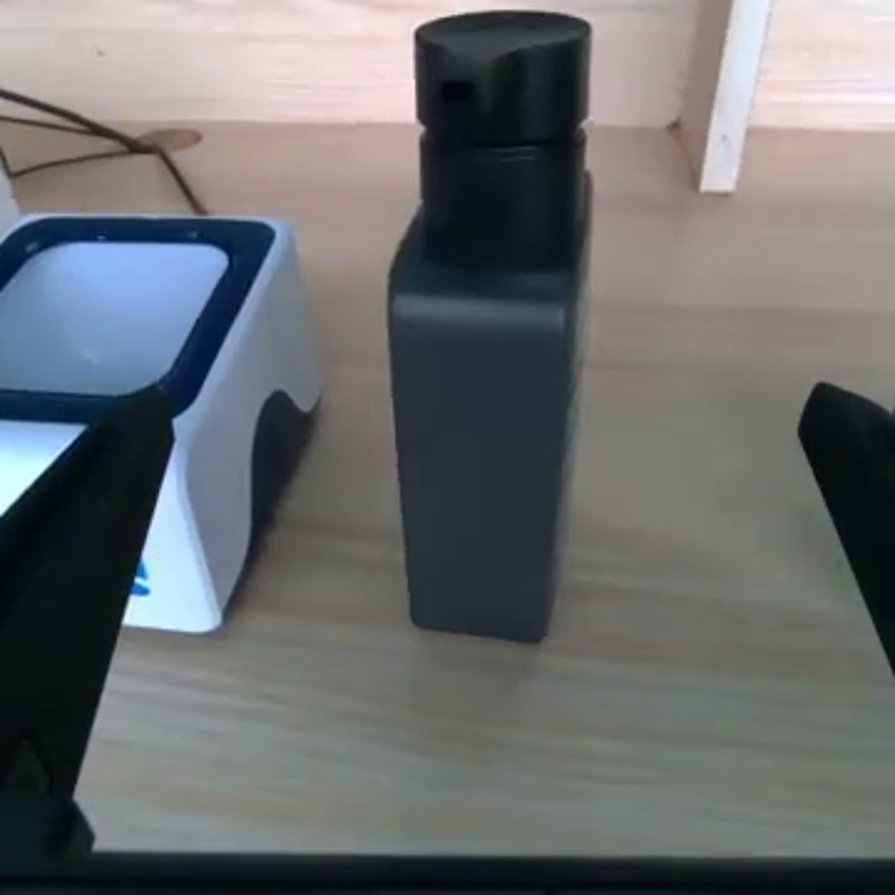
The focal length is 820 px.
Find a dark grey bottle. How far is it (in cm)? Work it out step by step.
Position in the image: (493, 426)
Opposite edges: (388, 315), (579, 331)
Span in pixels = sqrt((579 - 388)^2 + (331 - 315)^2) = 192 px
Physical span ≈ 3.4 cm
Distance from the camera = focal length * physical span / span in pixels = 820 * 3.4 / 192 = 14.5 cm
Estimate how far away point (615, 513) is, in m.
0.242
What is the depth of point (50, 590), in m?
0.084
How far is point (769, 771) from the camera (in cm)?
18.0
